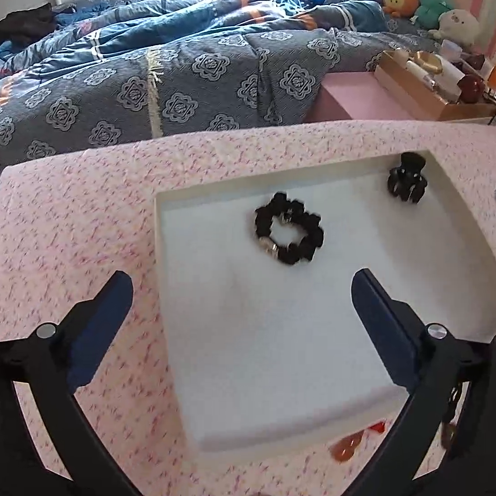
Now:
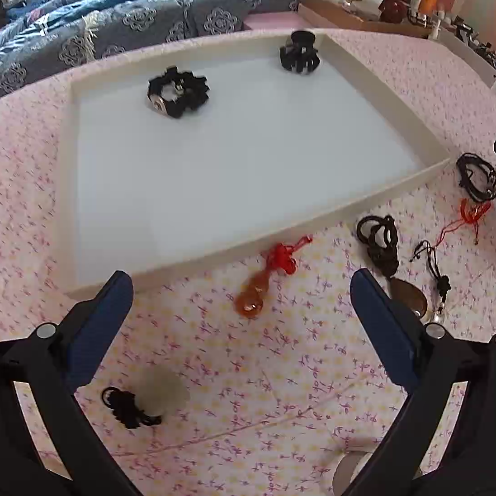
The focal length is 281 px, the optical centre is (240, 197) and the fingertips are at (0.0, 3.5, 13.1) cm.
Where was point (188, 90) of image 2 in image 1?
[299, 229]
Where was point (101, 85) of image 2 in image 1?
[192, 196]
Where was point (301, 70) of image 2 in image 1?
[406, 198]
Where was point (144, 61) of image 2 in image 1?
[247, 178]
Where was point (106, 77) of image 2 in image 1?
[198, 189]
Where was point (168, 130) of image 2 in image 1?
[277, 277]
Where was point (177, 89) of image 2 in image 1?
[285, 223]
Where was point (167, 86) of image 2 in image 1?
[276, 219]
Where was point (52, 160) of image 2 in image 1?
[138, 290]
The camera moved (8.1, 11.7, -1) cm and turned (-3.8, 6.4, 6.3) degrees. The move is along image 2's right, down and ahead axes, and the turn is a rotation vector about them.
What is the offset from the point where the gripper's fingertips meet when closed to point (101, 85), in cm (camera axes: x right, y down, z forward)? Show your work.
Same point in image 1: (192, 196)
Lens distortion: too large to triangulate
Estimated depth: about 27.3 cm
Right of the camera: about -15.8 cm
Down from the camera: about -12.8 cm
From the fingertips = (right, down, depth) - fingertips = (-15.8, -12.8, 27.3) - (0.0, 3.5, 13.1) = (-15.8, -16.3, 14.2) cm
Would closing now pinch that exact spot? no
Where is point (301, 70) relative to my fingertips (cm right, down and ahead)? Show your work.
Same point in image 1: (406, 198)
Lens distortion: too large to triangulate
Estimated depth: about 30.7 cm
Right of the camera: about 7.4 cm
Down from the camera: about -15.3 cm
From the fingertips = (right, down, depth) - fingertips = (7.4, -15.3, 30.7) - (0.0, 3.5, 13.1) = (7.4, -18.8, 17.6) cm
Would closing now pinch that exact spot? no
